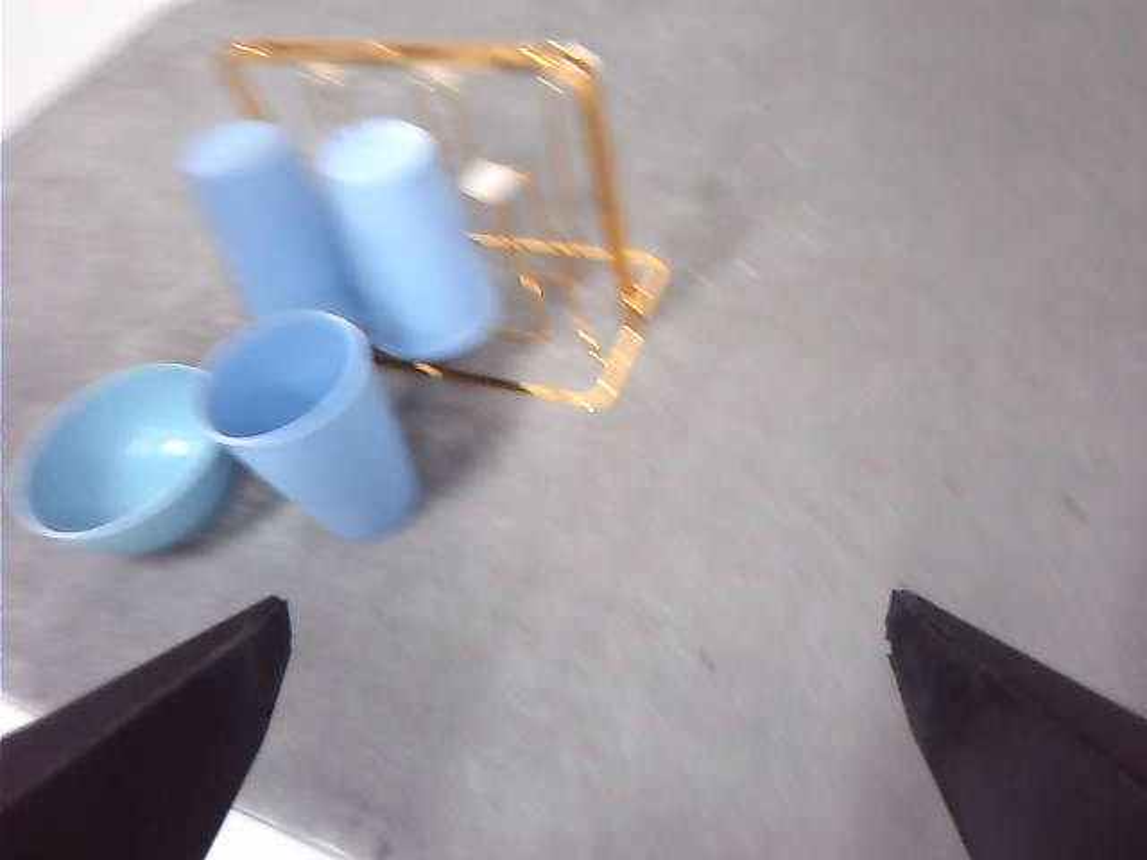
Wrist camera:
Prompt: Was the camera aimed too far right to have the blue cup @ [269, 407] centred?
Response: yes

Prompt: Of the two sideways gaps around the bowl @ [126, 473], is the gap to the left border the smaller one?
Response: yes

